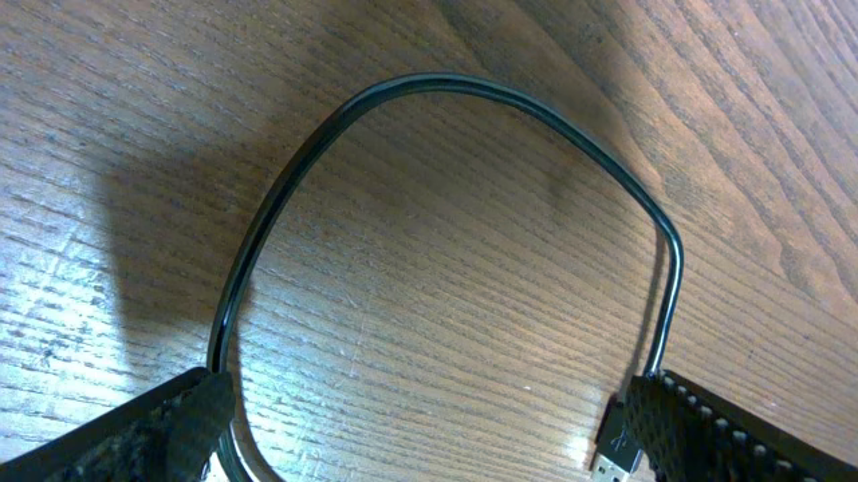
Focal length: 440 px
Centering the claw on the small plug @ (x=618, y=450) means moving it 7.2 centimeters right and 7.2 centimeters down.
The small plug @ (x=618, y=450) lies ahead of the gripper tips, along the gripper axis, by 4.2 centimeters.
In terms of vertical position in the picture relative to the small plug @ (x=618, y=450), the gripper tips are further up.
